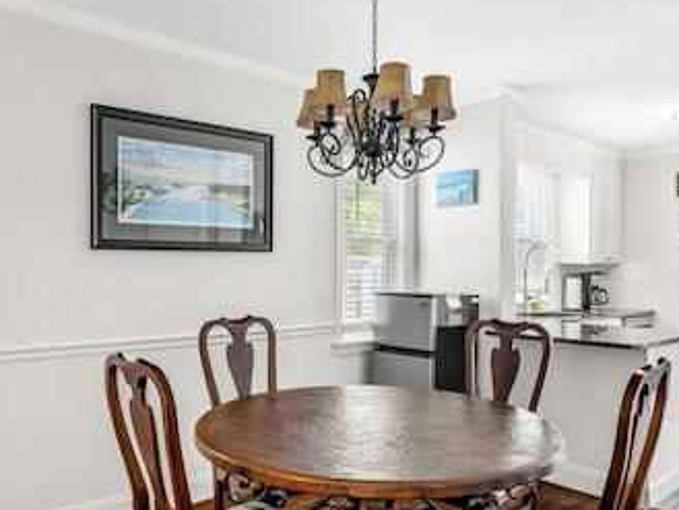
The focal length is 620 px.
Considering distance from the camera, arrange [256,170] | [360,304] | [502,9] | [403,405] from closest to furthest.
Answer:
[403,405] < [502,9] < [256,170] < [360,304]

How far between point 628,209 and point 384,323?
3.32 metres

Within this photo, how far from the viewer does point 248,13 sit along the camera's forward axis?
289 centimetres

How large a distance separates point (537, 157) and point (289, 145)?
7.41 ft

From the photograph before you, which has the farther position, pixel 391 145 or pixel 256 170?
pixel 256 170

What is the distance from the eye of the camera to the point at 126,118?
118 inches

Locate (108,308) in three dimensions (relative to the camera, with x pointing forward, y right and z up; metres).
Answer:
(2.95, -1.12, -0.26)

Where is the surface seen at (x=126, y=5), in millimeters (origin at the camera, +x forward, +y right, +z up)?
(2775, -951, 1108)

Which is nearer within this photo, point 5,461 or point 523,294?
point 5,461

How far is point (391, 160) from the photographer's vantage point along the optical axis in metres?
2.38

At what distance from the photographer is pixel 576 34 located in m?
3.20

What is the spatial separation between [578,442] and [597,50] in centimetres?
214

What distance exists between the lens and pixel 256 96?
359cm

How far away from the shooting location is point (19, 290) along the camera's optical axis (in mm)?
2666

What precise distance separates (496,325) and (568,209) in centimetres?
318

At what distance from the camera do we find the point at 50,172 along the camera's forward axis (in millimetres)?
2771

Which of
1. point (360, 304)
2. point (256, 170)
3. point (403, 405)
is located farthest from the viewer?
point (360, 304)

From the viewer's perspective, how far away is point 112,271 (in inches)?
117

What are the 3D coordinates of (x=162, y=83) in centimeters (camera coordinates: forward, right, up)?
(318, -91, 87)

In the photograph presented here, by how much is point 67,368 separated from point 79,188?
83cm

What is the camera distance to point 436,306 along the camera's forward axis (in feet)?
12.4

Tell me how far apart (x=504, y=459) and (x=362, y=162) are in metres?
1.24

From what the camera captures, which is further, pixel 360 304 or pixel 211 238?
pixel 360 304
